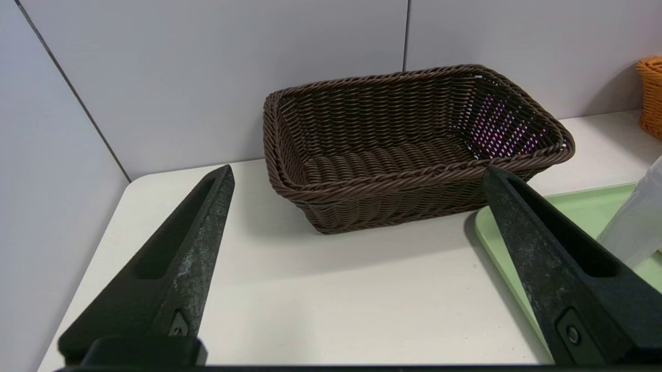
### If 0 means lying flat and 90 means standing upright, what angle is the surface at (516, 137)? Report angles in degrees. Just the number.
79

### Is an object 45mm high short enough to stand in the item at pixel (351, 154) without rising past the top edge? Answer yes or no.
yes

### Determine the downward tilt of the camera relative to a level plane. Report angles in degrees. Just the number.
42

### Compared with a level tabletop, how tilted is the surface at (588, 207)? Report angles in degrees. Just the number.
3

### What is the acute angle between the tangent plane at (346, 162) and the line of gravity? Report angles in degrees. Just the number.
89

